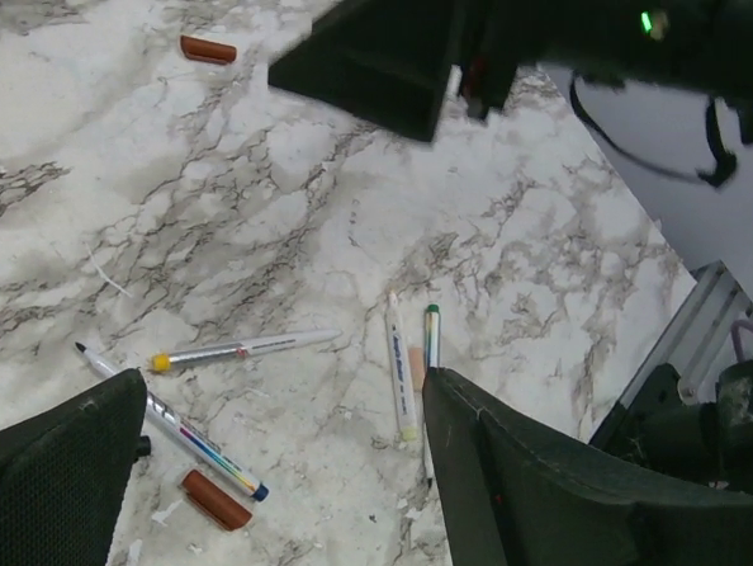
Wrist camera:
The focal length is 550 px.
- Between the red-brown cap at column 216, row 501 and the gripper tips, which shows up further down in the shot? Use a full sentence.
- The red-brown cap at column 216, row 501 is further down in the shot.
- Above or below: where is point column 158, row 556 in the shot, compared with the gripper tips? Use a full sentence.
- Point column 158, row 556 appears below the gripper tips in the shot.
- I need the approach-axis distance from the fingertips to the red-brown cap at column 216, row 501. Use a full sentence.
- The forward offset of the red-brown cap at column 216, row 501 from the gripper's fingertips along the gripper's pointing direction is 1.2 inches.
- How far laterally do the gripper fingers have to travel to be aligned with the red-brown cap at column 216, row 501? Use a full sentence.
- Taken left-right from the claw, the red-brown cap at column 216, row 501 is located 1.7 inches left.
